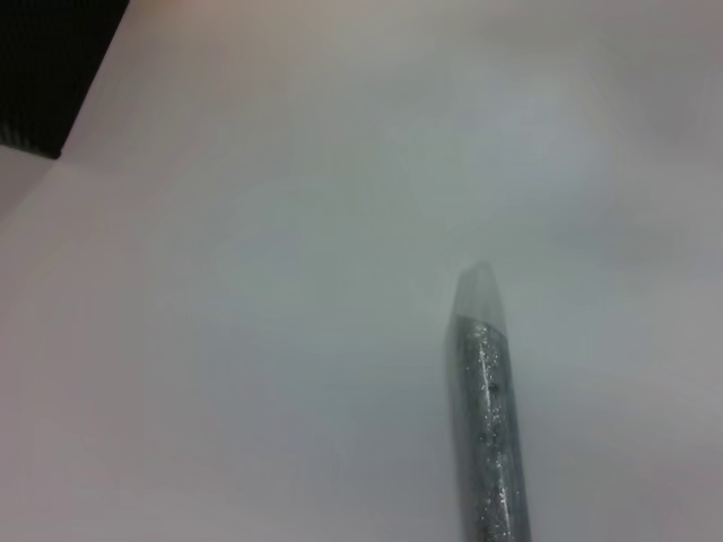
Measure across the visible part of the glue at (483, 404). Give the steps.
Physical size ~ 1.6 cm
Edge pixels: (457, 408), (514, 401)
Size in pixels = sqrt((514 - 457)**2 + (408 - 401)**2) = 57 px
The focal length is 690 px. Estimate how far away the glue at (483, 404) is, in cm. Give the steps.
Depth = focal length * physical size / size in pixels = 690 * 1.6 / 57 = 19.4 cm
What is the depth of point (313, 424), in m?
0.201
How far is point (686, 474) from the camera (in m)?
0.188
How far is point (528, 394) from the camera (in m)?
0.197
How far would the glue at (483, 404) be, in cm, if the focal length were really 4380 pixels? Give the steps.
Depth = focal length * physical size / size in pixels = 4380 * 1.6 / 57 = 122.9 cm
